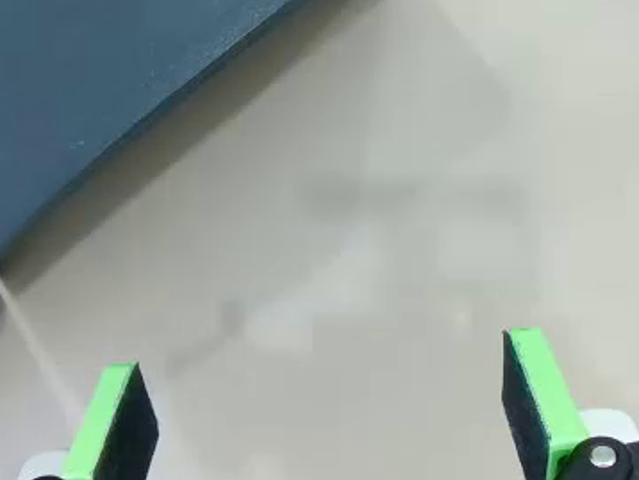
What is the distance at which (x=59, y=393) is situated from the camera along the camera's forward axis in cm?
26.6

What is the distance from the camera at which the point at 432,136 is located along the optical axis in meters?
0.243

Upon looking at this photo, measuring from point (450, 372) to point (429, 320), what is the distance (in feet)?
0.071

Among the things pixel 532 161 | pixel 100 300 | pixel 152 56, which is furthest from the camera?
pixel 100 300

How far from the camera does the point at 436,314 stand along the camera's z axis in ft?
0.795

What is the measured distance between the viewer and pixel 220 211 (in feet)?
0.838

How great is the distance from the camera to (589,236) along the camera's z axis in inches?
9.19

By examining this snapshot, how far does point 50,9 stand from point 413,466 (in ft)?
0.696

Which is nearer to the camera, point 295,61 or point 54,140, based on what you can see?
point 54,140

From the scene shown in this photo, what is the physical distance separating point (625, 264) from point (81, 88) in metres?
0.207

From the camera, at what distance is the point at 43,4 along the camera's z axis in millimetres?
189

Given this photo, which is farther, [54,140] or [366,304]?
[366,304]

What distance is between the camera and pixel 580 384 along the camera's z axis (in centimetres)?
23.3

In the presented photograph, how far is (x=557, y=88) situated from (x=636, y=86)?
3.3 centimetres

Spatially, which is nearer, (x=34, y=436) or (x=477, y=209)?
(x=477, y=209)

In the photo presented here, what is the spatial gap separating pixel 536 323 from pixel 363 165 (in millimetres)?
90

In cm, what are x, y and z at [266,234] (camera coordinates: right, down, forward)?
(-2.0, -0.2, 25.2)

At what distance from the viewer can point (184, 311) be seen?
0.844ft

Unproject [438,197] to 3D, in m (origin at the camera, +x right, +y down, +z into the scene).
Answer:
(0.045, -0.016, 0.243)

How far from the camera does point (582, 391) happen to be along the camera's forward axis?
0.765 ft

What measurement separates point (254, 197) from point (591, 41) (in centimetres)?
14.8

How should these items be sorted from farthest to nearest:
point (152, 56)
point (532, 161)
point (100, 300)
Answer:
point (100, 300) > point (532, 161) > point (152, 56)

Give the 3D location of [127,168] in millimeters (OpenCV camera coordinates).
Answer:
(-80, -29, 261)
